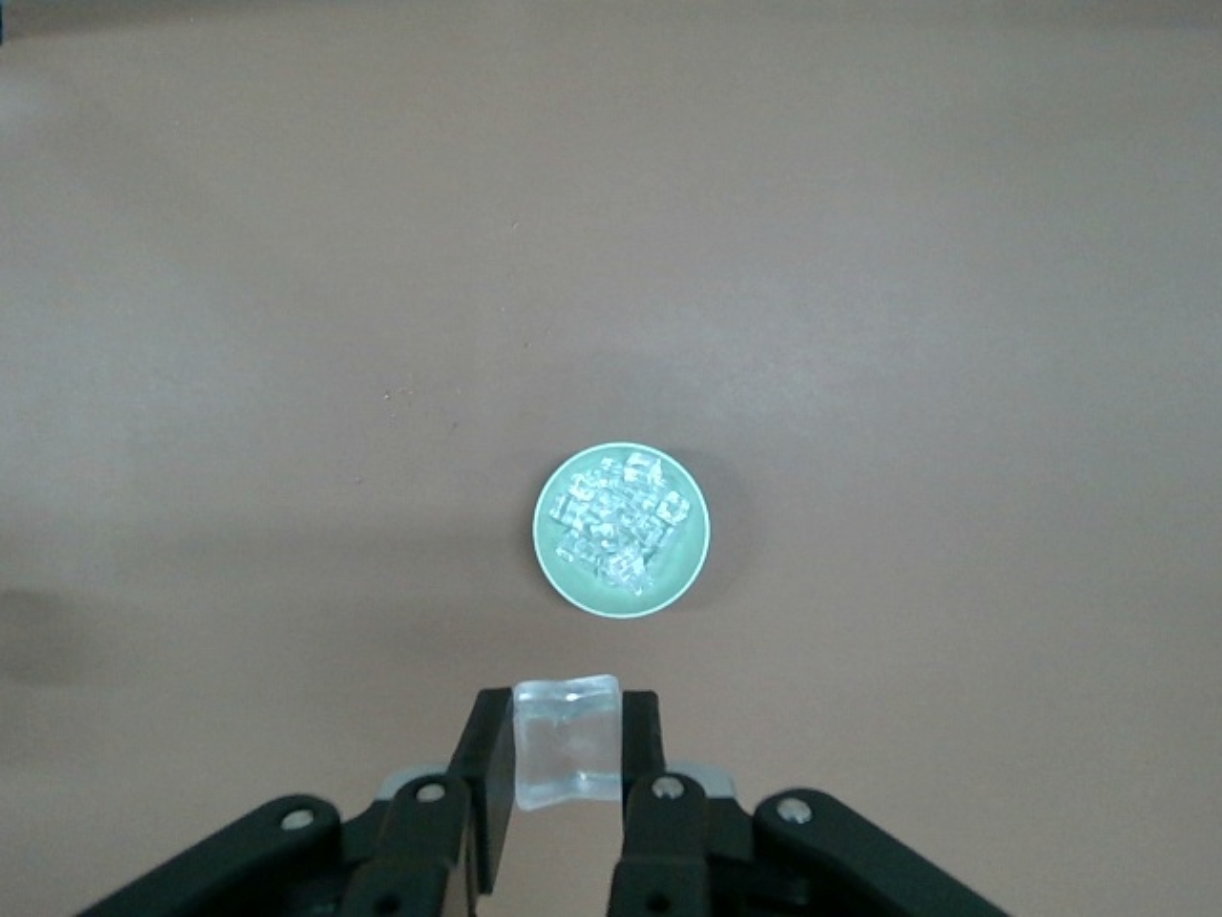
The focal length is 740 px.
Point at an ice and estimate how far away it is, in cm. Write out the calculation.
Location: (566, 721)
Edge pixels: (567, 680), (570, 800)
Size in pixels = sqrt((570 - 567)**2 + (800 - 680)**2) = 120 px
Actual size ~ 2.4 cm
Distance = focal length * actual size / size in pixels = 740 * 2.4 / 120 = 14.8 cm
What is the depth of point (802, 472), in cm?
61.0
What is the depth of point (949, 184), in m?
0.595
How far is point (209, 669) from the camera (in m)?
0.636
